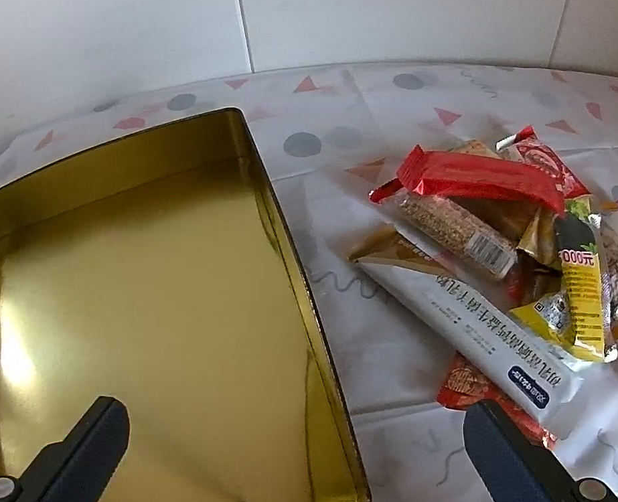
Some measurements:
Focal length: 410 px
the point at x=582, y=169 depth value:
30 centimeters
the point at x=517, y=289 depth value:
23 centimeters
the point at x=266, y=140 depth value:
33 centimeters
